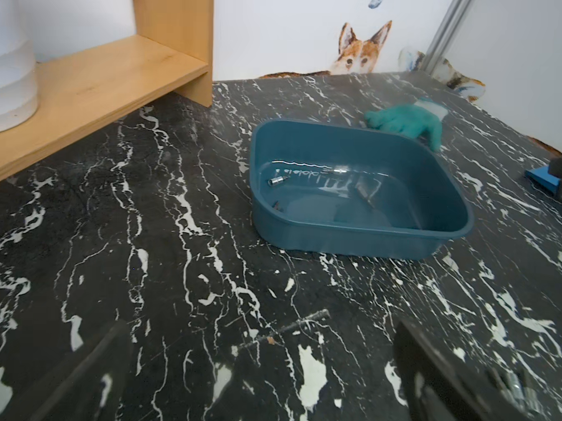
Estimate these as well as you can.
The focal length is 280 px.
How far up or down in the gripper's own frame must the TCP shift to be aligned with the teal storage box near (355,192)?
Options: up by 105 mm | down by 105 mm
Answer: down by 105 mm
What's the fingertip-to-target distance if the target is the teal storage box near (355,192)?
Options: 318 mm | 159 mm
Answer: 318 mm
